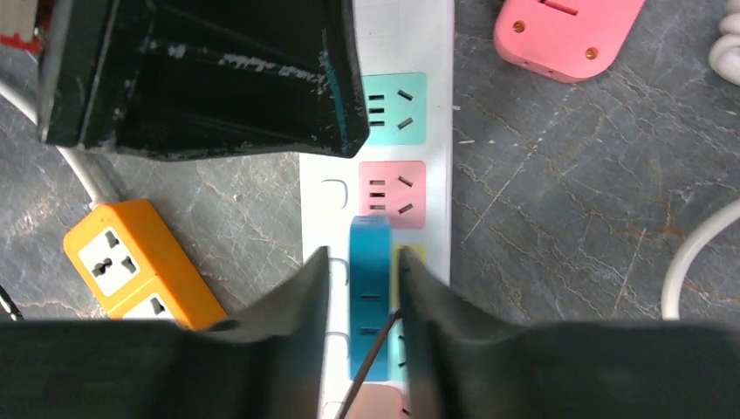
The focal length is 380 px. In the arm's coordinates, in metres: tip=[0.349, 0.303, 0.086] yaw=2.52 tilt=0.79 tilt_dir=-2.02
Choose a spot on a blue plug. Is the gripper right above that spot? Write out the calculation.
Blue plug: pixel (371, 262)
Spot straight below the gripper: (364, 253)
Error right in the picture ~ 0.003 m
Error up in the picture ~ -0.004 m
Picture right, in the arm's axes = (cos(yaw), sin(yaw)) = (cos(2.52), sin(2.52)) = (-0.813, 0.582)
Picture up, in the arm's axes = (-sin(yaw), cos(yaw)) = (-0.582, -0.813)
Move = error right * picture right + error up * picture up = 0.003 * (-0.813, 0.582) + (-0.004) * (-0.582, -0.813) = (0.000, 0.005) m
Goal = tip + move = (0.349, 0.303) + (0.000, 0.005) = (0.349, 0.308) m
Length of the move = sqrt(0.000**2 + 0.005**2) = 0.005 m
Lined up (within 0.02 m)? 0.005 < 0.02, so yes
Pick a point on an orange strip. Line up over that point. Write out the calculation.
Orange strip: pixel (131, 262)
Spot straight below the gripper: (364, 253)
Error right in the picture ~ -0.160 m
Error up in the picture ~ -0.025 m
Picture right, in the arm's axes = (cos(yaw), sin(yaw)) = (cos(2.52), sin(2.52)) = (-0.813, 0.582)
Picture up, in the arm's axes = (-sin(yaw), cos(yaw)) = (-0.582, -0.813)
Move = error right * picture right + error up * picture up = -0.160 * (-0.813, 0.582) + (-0.025) * (-0.582, -0.813) = (0.145, -0.073) m
Goal = tip + move = (0.349, 0.303) + (0.145, -0.073) = (0.494, 0.230) m
Length of the move = sqrt(0.145**2 + (-0.073)**2) = 0.162 m
Lined up before moving (within 0.02 m)? 0.162 >= 0.02, so no
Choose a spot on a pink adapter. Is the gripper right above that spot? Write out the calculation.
Pink adapter: pixel (567, 30)
Spot straight below the gripper: (364, 253)
Error right in the picture ~ 0.088 m
Error up in the picture ~ 0.097 m
Picture right, in the arm's axes = (cos(yaw), sin(yaw)) = (cos(2.52), sin(2.52)) = (-0.813, 0.582)
Picture up, in the arm's axes = (-sin(yaw), cos(yaw)) = (-0.582, -0.813)
Move = error right * picture right + error up * picture up = 0.088 * (-0.813, 0.582) + 0.097 * (-0.582, -0.813) = (-0.128, -0.028) m
Goal = tip + move = (0.349, 0.303) + (-0.128, -0.028) = (0.221, 0.275) m
Length of the move = sqrt((-0.128)**2 + (-0.028)**2) = 0.131 m
Lined up (within 0.02 m)? 0.131 >= 0.02, so no
